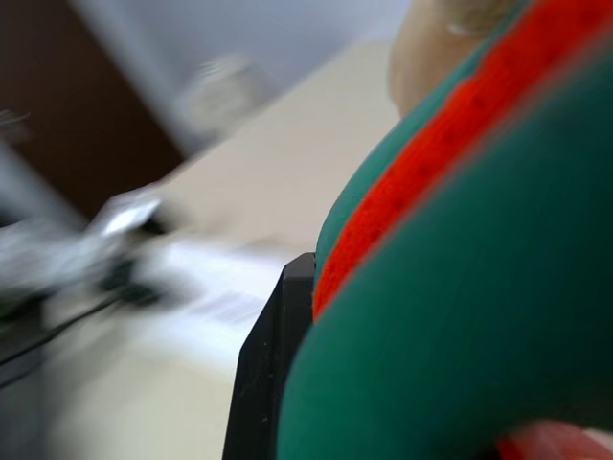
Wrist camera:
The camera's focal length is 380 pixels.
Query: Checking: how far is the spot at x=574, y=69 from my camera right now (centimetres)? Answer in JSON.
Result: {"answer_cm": 4.3}
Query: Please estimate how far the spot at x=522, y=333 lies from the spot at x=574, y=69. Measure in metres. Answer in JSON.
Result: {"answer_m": 0.032}
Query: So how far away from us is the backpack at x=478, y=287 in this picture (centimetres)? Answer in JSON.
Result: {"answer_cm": 4.8}
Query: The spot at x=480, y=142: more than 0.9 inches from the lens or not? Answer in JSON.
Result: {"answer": true}
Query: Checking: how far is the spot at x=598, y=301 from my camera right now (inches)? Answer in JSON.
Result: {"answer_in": 1.8}
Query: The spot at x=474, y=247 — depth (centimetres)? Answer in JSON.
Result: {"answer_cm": 4.8}
